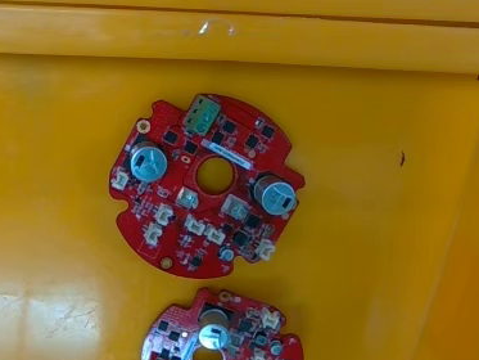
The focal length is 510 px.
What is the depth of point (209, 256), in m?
0.25
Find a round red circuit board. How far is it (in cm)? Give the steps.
Pixel: (167, 215)
Edges: (163, 269), (245, 104)
Span in the image = sqrt((245 - 163)^2 + (269 - 104)^2) = 184 px
Actual span: about 9.1 cm
Distance from the camera = focal length * actual span / span in the image = 510 * 9.1 / 184 = 25.2 cm
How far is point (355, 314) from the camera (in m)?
0.29
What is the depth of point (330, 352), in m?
0.30
